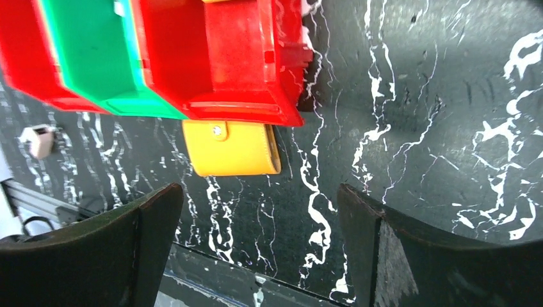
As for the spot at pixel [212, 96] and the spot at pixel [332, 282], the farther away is the spot at pixel [332, 282].
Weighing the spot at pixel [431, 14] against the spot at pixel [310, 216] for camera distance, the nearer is the spot at pixel [431, 14].
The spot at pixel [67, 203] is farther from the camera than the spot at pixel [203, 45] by 27.3 centimetres.
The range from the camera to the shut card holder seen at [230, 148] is 28.4 centimetres.
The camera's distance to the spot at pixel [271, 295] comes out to 36.1 centimetres.
